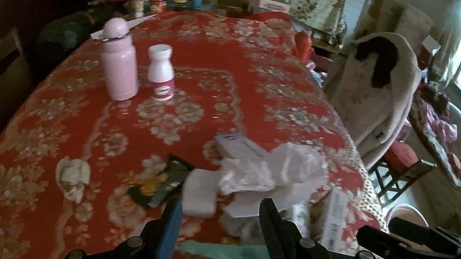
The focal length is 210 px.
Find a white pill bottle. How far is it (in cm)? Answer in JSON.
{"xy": [161, 73], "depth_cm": 35.2}
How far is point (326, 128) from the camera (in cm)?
42.2
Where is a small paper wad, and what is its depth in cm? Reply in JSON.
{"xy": [73, 175], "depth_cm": 22.2}
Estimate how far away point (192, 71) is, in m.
0.492
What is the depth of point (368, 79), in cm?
72.0
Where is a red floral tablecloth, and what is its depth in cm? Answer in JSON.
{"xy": [230, 46], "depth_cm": 64.3}
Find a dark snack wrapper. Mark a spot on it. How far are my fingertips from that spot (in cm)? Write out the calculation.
Where the fingertips would meet: at (219, 208), depth ≈ 13.1 cm
Dark snack wrapper: at (159, 183), depth ≈ 25.2 cm
Ahead = object depth − fingertip depth = 25.2 − 13.1 = 12.1 cm
Right of the fingertips ≈ -7.6 cm
Down from the fingertips ≈ 0.2 cm
Straight-line distance = √(ahead² + right² + down²) = √(12.1² + (-7.6)² + 0.2²) = 14.3 cm
